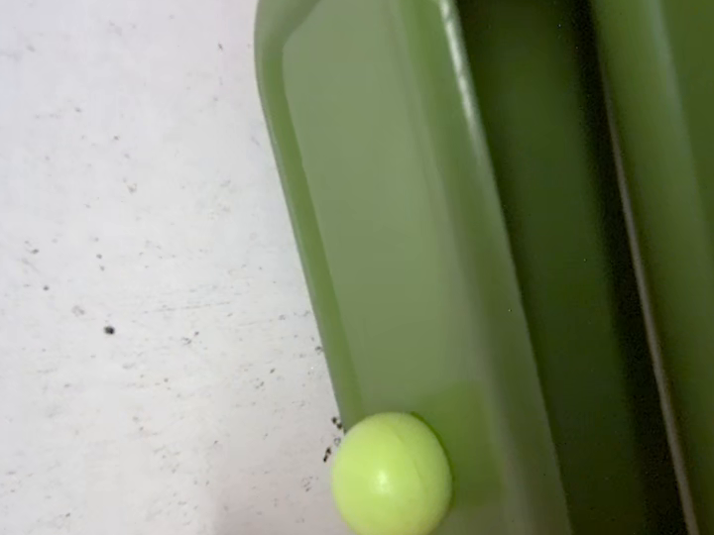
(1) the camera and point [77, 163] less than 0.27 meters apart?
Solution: yes
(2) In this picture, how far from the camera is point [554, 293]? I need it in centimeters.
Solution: I'd estimate 10.7 centimeters.
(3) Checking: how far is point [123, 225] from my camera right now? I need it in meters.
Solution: That's 0.153 meters.
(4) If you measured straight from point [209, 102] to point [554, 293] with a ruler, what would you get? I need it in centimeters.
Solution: Close to 9.6 centimeters.
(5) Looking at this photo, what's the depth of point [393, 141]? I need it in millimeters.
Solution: Close to 110 millimeters.
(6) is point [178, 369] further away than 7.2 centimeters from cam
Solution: yes
